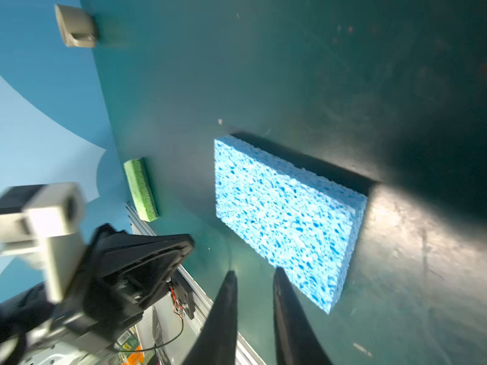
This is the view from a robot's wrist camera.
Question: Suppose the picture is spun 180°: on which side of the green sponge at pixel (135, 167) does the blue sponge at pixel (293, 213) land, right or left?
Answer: left

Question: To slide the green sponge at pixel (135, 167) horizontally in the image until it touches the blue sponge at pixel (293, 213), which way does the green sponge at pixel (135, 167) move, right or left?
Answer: right

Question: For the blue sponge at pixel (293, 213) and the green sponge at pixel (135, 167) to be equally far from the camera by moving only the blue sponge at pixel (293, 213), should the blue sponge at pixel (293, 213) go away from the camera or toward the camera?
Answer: away from the camera

